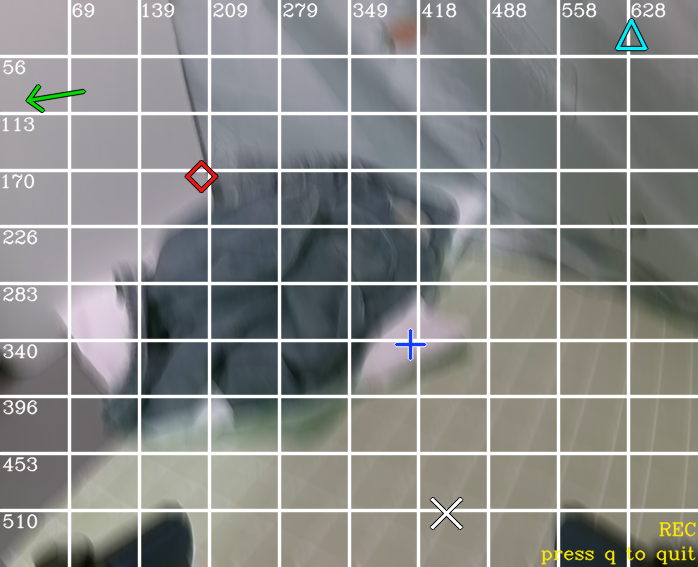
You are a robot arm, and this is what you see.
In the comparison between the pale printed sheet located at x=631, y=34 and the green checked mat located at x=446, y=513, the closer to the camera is the green checked mat.
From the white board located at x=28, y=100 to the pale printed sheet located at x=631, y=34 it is 619mm.
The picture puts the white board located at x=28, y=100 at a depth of 508mm.
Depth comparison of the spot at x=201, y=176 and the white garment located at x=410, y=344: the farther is the spot at x=201, y=176.
